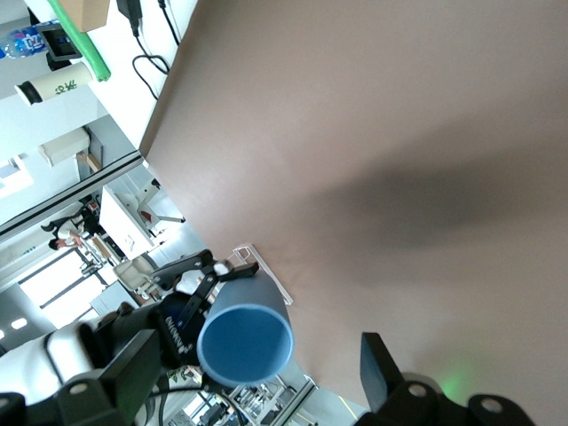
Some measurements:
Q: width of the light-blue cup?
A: 82 millimetres.
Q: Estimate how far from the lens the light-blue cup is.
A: 338 millimetres.
